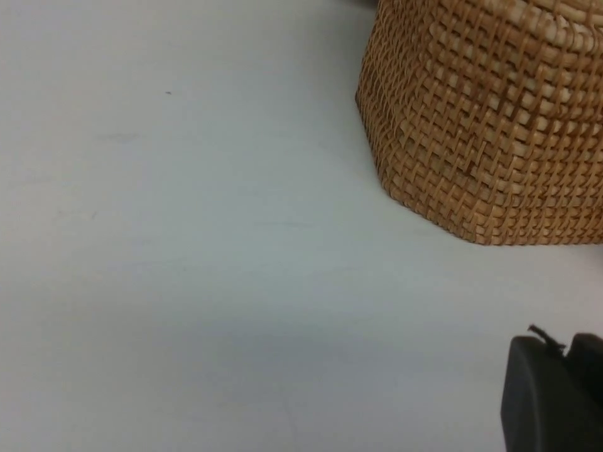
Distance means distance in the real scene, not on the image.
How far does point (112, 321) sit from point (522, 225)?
7.95 inches

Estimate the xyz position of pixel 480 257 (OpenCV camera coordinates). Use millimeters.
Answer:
(93, 17, 292)

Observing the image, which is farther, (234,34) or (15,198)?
(234,34)

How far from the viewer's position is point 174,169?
29.9 centimetres

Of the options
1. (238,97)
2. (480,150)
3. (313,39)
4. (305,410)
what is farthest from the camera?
(313,39)

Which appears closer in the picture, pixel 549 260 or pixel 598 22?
pixel 598 22

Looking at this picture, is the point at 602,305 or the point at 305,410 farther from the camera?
the point at 602,305

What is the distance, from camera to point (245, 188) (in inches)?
11.73

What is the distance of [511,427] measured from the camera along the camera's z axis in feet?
0.353

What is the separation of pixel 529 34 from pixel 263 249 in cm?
14.8

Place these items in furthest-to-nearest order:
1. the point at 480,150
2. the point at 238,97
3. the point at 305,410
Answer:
the point at 238,97, the point at 480,150, the point at 305,410

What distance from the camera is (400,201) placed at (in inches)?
12.17

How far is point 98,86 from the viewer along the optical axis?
339 mm

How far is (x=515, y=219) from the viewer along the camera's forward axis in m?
0.287

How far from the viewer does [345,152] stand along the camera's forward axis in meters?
0.337

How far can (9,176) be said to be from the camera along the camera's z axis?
0.276 m

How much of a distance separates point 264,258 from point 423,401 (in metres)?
0.095

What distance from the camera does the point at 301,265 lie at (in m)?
0.267

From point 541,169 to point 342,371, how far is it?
13.2cm

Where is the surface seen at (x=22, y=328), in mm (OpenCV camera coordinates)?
(-104, 39, 220)

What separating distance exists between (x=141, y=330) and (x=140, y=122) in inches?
5.46

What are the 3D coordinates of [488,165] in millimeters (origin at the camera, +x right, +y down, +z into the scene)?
(89, -29, 266)

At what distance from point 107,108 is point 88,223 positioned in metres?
0.091
